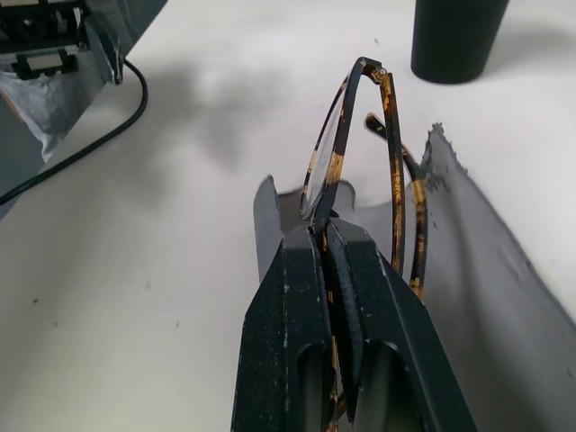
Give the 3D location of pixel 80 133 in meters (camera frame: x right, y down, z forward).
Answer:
(-0.181, -0.074, 0.319)

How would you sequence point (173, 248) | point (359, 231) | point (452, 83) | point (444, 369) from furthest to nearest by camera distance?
1. point (452, 83)
2. point (173, 248)
3. point (359, 231)
4. point (444, 369)

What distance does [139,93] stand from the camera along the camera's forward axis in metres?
0.355

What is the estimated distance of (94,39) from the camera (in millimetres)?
229

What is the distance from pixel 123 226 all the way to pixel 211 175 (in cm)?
6.7

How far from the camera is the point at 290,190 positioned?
0.230 m

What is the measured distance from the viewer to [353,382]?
0.209 feet

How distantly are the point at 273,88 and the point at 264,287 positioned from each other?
290 millimetres

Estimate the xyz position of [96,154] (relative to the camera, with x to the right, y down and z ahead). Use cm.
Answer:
(-15.3, -5.1, 29.3)

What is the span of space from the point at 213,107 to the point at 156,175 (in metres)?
0.092

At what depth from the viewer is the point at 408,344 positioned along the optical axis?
59mm

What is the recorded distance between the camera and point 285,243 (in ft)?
0.258

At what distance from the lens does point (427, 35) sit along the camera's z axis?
0.272 m

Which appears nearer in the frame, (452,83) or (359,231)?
(359,231)

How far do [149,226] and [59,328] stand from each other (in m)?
0.074

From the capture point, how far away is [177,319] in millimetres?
181

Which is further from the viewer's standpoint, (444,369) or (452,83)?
(452,83)

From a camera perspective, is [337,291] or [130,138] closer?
[337,291]

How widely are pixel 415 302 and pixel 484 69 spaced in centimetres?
31.7

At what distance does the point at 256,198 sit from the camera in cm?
22.8

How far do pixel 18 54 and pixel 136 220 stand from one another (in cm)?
12.1

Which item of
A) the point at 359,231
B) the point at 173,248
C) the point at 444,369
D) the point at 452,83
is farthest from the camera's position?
the point at 452,83

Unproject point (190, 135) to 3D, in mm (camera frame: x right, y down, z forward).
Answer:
(-76, -66, 294)
